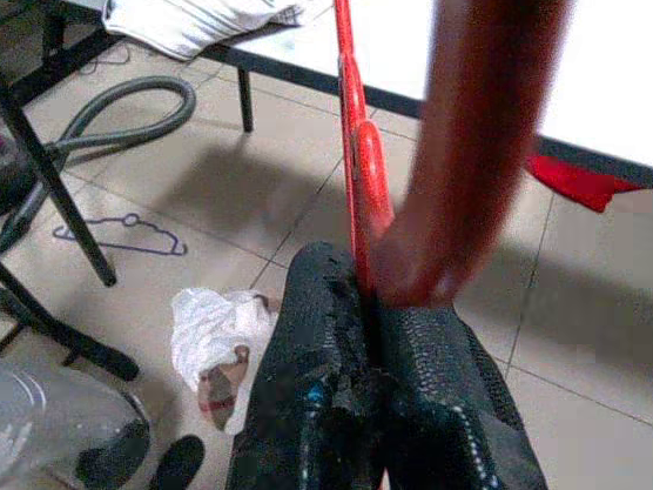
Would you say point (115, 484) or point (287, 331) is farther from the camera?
Point (115, 484).
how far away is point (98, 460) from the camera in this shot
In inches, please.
19.5 in.
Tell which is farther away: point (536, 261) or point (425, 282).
Point (536, 261).
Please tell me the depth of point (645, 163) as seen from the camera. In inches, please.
11.3 in.
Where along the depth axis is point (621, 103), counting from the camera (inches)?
12.6 in.
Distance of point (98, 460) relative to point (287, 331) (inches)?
20.8 in.
